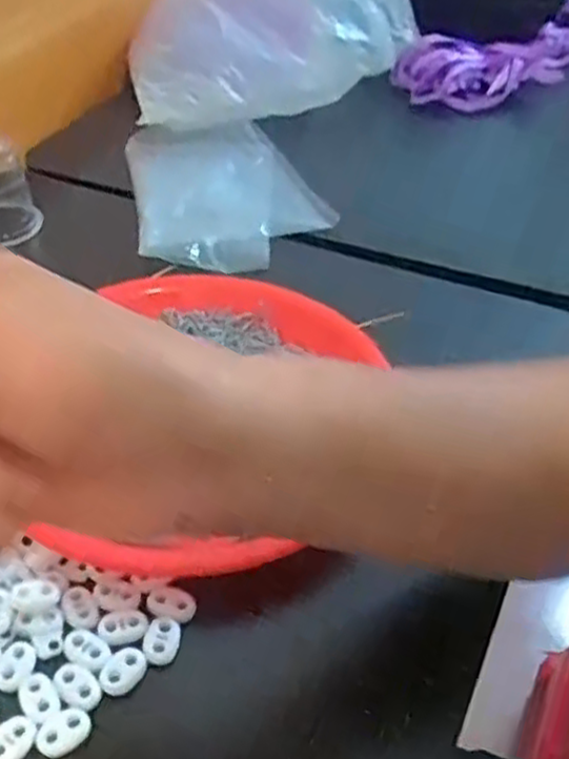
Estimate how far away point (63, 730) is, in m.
0.312
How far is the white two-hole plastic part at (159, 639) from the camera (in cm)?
34.4
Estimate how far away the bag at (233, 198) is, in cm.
60.5
